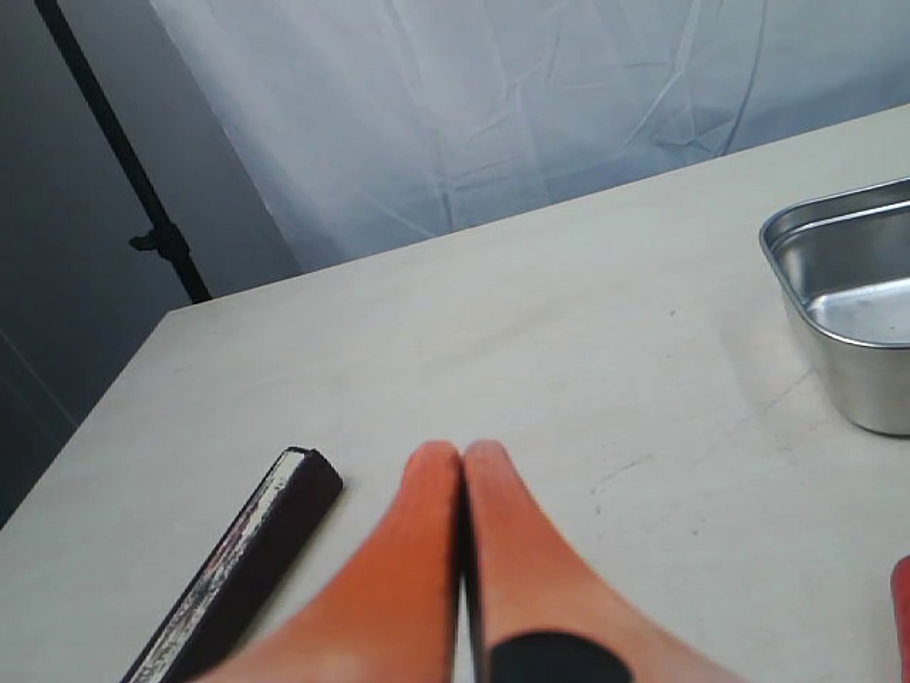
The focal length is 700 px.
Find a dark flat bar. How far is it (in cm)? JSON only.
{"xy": [242, 562], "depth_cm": 36.6}
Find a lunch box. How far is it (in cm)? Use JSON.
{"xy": [853, 313], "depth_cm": 41.5}
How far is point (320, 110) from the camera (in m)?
0.73
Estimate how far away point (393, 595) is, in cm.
7.3
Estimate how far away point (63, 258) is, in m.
0.89
